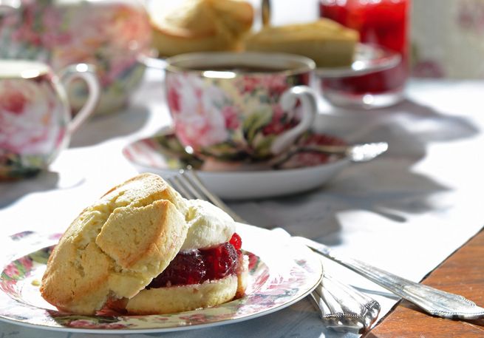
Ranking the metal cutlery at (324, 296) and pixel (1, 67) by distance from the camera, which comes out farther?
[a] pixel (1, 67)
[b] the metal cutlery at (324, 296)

a

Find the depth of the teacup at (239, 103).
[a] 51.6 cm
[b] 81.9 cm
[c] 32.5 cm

b

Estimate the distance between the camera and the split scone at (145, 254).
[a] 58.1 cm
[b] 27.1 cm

a

